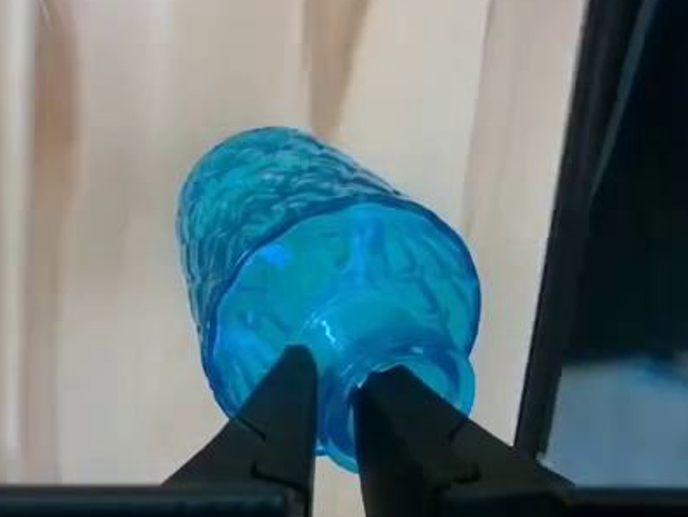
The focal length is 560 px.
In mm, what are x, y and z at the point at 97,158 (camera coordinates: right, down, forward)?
(-87, -35, 191)

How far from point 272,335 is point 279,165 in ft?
0.24

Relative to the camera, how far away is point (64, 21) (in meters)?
0.18

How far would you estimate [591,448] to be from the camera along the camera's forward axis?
12.27 inches

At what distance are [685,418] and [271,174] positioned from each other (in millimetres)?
308

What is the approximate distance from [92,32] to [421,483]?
0.19m

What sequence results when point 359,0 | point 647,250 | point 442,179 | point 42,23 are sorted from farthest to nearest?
point 647,250 → point 442,179 → point 359,0 → point 42,23

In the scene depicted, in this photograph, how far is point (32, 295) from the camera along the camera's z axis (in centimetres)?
18.7

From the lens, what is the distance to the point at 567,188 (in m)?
0.28

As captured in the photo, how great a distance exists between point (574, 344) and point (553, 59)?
5.45 inches

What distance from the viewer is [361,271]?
0.11m

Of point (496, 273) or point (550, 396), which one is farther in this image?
point (550, 396)

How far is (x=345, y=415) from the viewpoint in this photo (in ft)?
0.30

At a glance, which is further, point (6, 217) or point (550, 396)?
point (550, 396)

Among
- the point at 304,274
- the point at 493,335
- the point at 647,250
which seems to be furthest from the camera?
the point at 647,250

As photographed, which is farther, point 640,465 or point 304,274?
point 640,465

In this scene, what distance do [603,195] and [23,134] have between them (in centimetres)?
25.9

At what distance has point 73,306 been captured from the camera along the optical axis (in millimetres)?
193

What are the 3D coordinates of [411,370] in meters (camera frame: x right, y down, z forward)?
(0.011, 0.019, 0.096)

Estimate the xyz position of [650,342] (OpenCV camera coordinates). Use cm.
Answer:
(16.5, 4.6, 31.9)

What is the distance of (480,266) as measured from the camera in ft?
0.87

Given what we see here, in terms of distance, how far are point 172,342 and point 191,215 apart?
59 millimetres

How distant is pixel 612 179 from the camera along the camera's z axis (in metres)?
0.29
